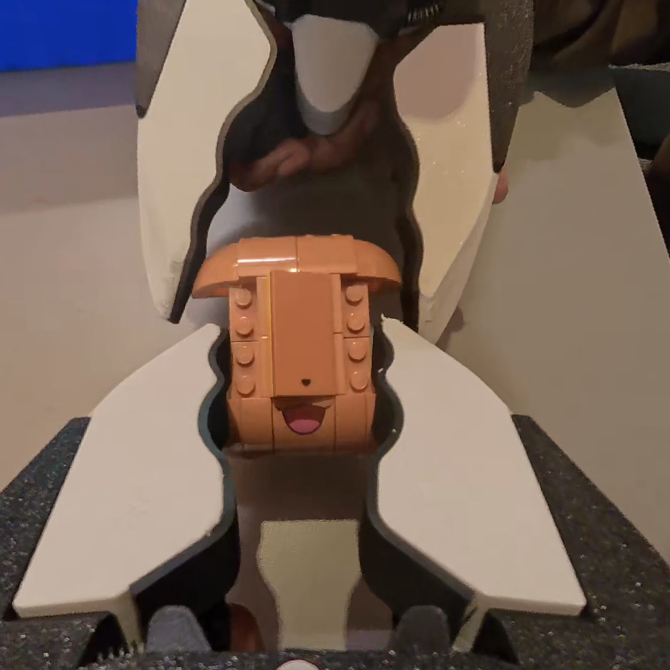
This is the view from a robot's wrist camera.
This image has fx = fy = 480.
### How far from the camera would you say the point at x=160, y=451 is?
0.081 m

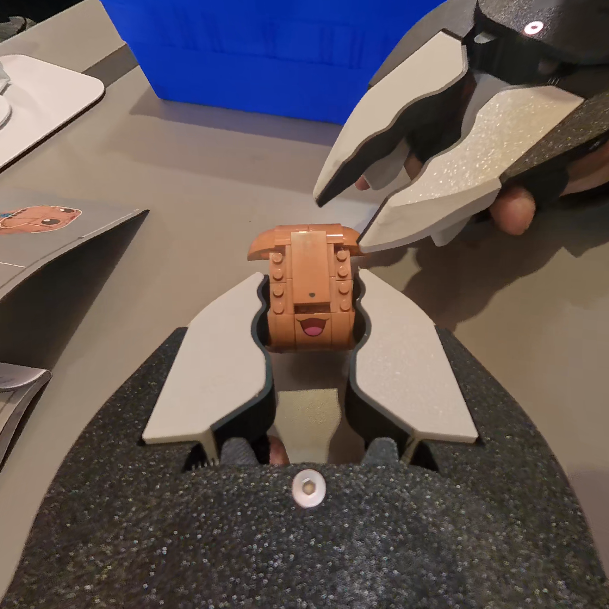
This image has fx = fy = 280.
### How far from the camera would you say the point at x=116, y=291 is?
0.200 m

